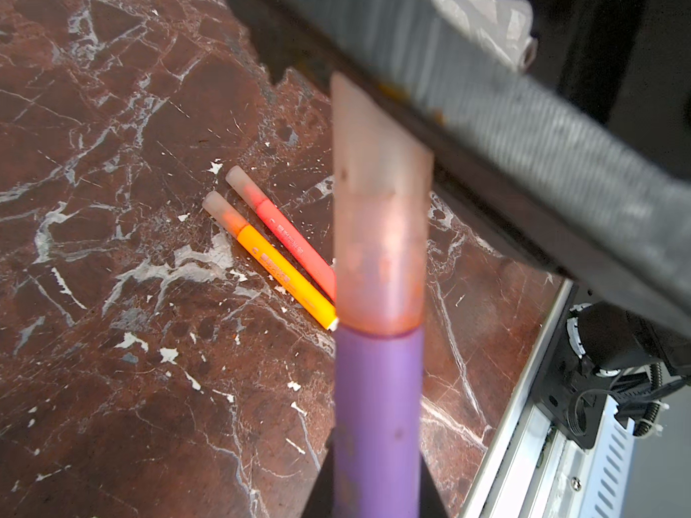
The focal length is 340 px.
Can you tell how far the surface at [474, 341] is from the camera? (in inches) 12 inches
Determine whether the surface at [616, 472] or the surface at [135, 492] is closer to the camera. the surface at [135, 492]
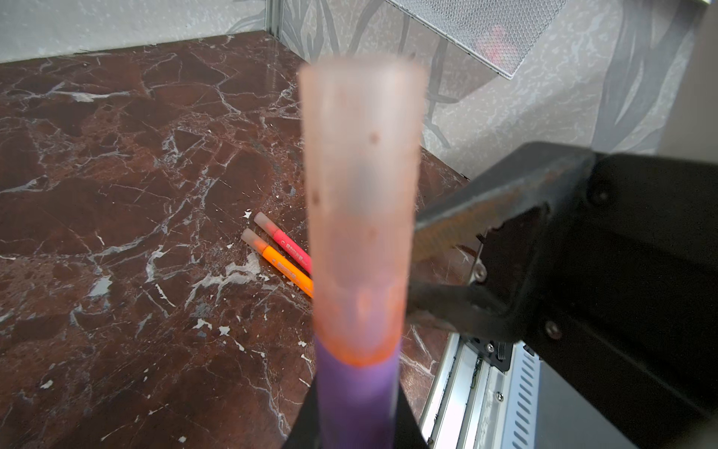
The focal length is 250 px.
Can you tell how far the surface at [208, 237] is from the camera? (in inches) 12 inches
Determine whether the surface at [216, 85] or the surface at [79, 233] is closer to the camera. the surface at [79, 233]
